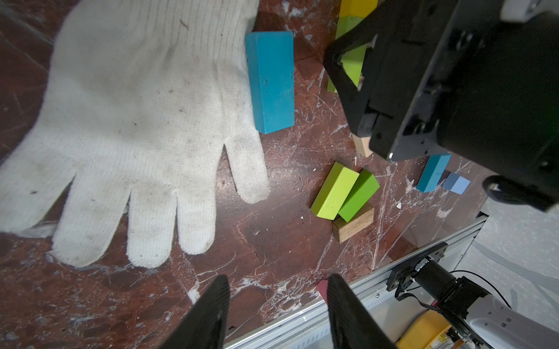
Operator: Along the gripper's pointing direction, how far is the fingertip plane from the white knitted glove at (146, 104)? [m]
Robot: Approx. 0.060 m
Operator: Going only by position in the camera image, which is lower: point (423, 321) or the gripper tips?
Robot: Point (423, 321)
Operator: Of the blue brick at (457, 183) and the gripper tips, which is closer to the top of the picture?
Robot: The blue brick at (457, 183)
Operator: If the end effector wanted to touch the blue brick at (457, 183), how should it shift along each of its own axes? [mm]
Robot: Right 323 mm, down 86 mm, forward 244 mm
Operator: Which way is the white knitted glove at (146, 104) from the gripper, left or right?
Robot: Left
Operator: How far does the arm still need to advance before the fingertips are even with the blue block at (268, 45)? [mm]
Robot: Approx. 82 mm
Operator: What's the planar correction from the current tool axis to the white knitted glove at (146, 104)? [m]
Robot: Left 0.079 m, up 0.070 m
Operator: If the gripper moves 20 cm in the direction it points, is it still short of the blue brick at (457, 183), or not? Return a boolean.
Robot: True
